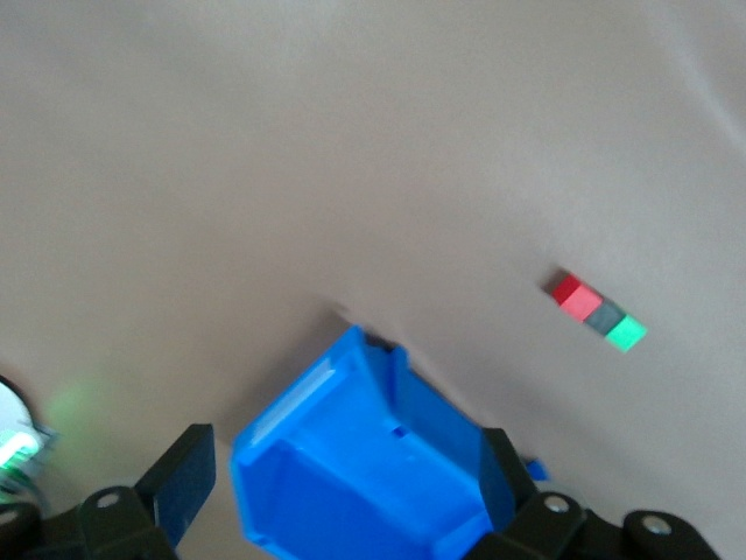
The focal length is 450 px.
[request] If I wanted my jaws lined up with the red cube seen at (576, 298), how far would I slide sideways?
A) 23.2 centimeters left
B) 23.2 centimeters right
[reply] B
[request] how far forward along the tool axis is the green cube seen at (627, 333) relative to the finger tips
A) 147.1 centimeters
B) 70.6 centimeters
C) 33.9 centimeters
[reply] C
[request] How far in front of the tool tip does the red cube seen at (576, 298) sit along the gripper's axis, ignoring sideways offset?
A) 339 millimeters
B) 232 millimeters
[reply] A
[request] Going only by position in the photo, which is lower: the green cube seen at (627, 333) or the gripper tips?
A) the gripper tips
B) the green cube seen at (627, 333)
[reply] A
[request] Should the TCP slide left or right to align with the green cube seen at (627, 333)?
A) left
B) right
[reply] B
